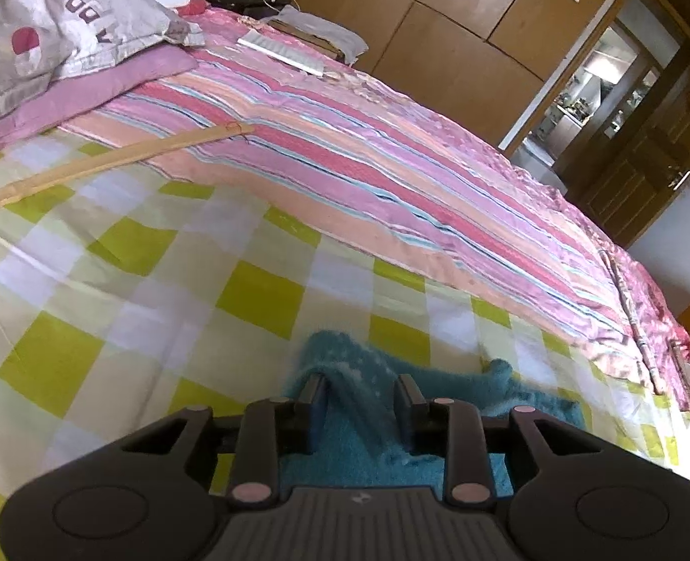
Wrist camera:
Work out how far pixel (190, 455) is from the camera's viewpoint. (in inches) No need to be exact. Tell me briefly. Looking through the camera, pixel (190, 455) is about 3 inches away.
Estimate how far from the lens pixel (162, 336) is. (in inches) No need to be exact. Tell me briefly. Pixel (162, 336) appears at a camera distance of 8 inches.
Pixel (625, 202) closer than 40 inches to the lens? (Y/N) N.
depth of pixel (168, 193)
(in inches) No need to be exact. Tell me briefly. The estimated depth of pixel (168, 193) from the camera is 12 inches.
Tell which is farther away: pixel (177, 157) or pixel (284, 291). Tell me briefly. Given pixel (177, 157) and pixel (284, 291), the farther one from the lens is pixel (177, 157).
What depth does the camera see pixel (411, 300) at (inches)? No need to be exact. Tell me briefly. Measured from the camera, pixel (411, 300) is 13 inches away.
